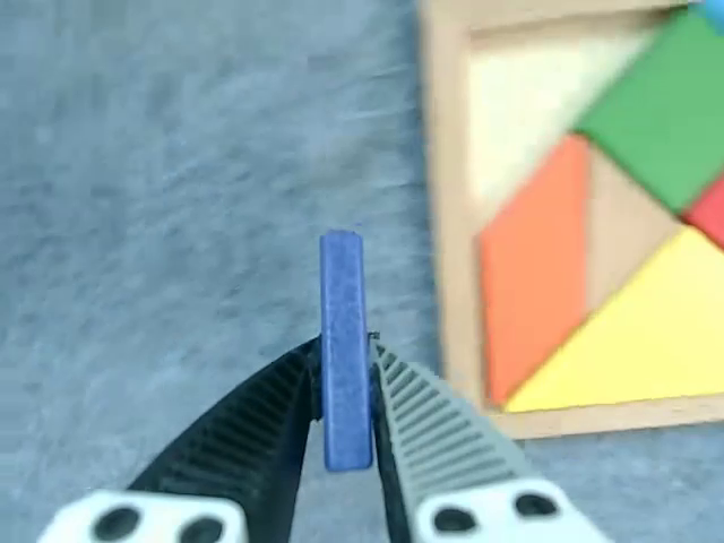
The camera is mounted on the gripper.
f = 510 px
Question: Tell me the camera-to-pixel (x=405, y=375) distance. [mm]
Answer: 112 millimeters

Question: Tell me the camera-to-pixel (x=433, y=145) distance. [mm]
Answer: 131 millimeters

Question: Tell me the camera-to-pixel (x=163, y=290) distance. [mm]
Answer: 153 millimeters

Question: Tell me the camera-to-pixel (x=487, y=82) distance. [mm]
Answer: 131 millimeters

